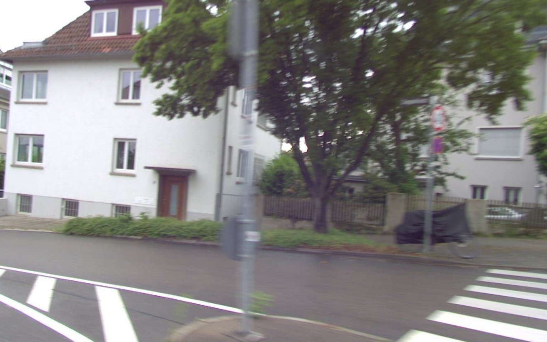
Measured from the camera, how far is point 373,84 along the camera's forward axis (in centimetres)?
1103

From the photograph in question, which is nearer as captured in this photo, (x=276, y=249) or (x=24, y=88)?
(x=276, y=249)

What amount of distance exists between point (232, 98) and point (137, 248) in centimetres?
801

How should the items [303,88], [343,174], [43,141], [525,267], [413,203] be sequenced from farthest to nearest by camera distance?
[43,141]
[413,203]
[343,174]
[303,88]
[525,267]

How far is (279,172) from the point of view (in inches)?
758

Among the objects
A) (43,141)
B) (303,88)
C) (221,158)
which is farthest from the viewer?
(43,141)

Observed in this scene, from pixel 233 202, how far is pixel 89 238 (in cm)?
701

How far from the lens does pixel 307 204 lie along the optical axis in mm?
16083

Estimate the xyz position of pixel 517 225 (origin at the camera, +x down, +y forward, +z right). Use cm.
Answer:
(184, 1541, 824)

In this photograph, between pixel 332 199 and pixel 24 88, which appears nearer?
pixel 332 199

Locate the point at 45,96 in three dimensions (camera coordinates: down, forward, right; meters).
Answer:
(-3.80, 20.51, -11.91)

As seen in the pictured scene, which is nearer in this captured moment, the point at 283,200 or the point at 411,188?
the point at 411,188

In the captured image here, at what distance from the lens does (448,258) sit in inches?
372

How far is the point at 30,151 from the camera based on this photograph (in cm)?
1866

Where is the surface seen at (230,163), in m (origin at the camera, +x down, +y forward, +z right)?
(-0.33, 18.16, -1.90)

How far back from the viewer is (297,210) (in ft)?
53.6

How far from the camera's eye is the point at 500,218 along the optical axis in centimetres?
1525

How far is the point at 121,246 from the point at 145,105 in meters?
8.02

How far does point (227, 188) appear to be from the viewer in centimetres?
1775

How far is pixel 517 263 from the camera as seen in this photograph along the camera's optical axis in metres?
9.17

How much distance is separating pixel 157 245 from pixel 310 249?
4.78 m

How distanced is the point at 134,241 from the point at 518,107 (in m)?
11.5

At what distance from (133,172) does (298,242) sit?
9.48 metres
